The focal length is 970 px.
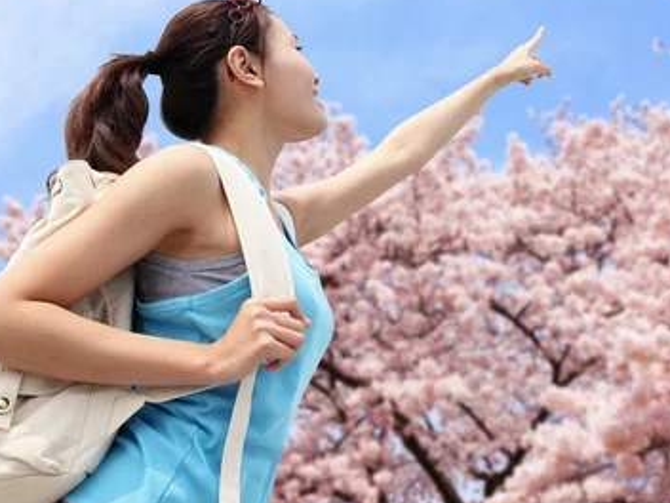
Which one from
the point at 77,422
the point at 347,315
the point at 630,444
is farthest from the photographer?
the point at 347,315

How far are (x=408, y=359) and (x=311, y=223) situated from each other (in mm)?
8748

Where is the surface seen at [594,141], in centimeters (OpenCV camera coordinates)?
(361, -152, 1316)

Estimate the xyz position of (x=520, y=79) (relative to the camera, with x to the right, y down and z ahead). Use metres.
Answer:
(0.42, -0.39, 2.17)

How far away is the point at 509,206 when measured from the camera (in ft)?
41.9

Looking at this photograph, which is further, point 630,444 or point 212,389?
point 630,444

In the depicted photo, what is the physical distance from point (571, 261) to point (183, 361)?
11.4m

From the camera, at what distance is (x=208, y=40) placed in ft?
5.46

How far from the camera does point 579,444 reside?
713cm

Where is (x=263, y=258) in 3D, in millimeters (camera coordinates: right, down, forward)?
(-105, 9, 1456)

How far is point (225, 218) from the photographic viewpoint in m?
1.51

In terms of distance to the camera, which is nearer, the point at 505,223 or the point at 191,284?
the point at 191,284

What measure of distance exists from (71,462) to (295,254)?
18.5 inches

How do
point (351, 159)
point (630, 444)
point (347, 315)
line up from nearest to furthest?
point (630, 444) → point (347, 315) → point (351, 159)

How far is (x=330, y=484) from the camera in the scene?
34.1 ft

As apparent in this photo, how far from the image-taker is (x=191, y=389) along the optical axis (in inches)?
55.7

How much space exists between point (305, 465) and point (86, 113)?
9.22 m

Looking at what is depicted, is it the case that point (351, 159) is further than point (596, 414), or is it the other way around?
point (351, 159)

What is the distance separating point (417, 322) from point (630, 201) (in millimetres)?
3402

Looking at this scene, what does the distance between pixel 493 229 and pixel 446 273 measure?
44.8 inches

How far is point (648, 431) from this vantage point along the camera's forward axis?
683cm

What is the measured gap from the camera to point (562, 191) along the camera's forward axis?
12730 mm

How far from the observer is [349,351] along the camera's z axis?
10.8 metres
